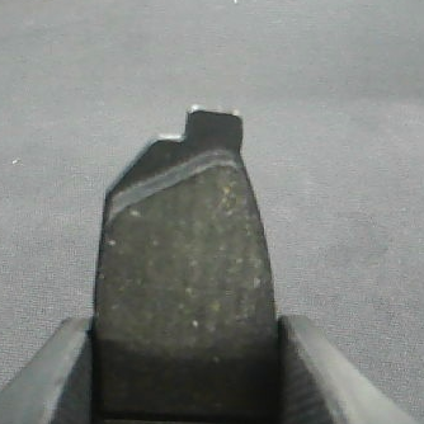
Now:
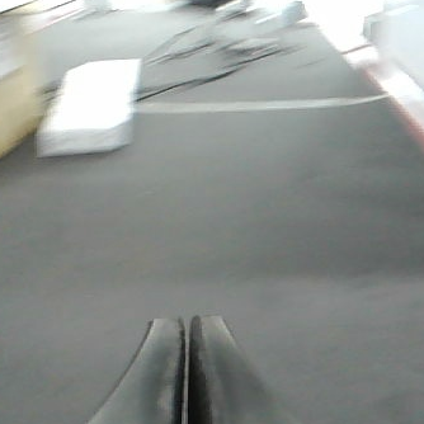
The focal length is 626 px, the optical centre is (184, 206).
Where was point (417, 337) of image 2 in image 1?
out of view
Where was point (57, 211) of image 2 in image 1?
[140, 18]
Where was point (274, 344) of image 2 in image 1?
[376, 170]
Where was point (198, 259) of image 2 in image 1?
[293, 76]
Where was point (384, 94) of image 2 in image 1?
out of view
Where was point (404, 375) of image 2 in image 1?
out of view
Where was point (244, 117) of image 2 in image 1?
out of view
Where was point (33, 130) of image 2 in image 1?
out of view
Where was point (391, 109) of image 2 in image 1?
out of view
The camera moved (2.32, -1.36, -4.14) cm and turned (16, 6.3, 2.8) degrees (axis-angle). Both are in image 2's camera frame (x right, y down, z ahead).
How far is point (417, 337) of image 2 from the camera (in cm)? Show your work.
In image 1: out of view, so can't triangulate
Depth ~ 58.3 cm
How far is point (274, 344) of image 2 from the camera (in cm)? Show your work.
In image 1: (376, 170)
Lens distortion: small
With the camera's turn undone = (376, 170) rotated by (-16, -6.3, -2.8) degrees = (308, 338)
Disparity in x = 308 - 274 = 34 px
Pixels from centre = 308 - 184 = 124 px
Depth = (focal length * move right - pixels from centre * move ahead) / disparity = (626 * 2.32 - 124 * (-4.14)) / 34 = (1452.32 - (-513.36)) / 34 = 1965.68 / 34 = 57.8 cm
